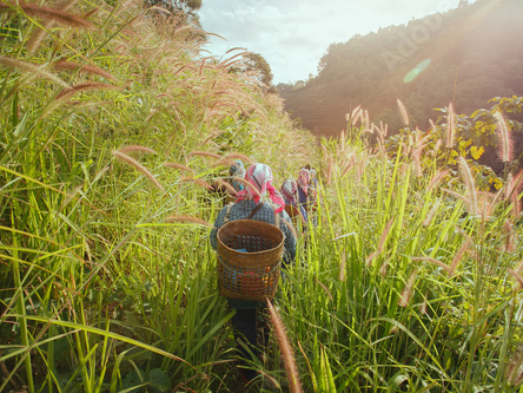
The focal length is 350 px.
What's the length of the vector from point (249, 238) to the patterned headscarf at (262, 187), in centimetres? 34.6 centimetres.
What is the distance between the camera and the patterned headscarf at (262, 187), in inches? 86.5 inches.
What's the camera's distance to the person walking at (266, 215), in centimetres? 217.8 centimetres.
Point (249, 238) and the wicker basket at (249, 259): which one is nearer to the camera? The wicker basket at (249, 259).
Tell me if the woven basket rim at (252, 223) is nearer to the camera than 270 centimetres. Yes.
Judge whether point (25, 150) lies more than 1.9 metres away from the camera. No.
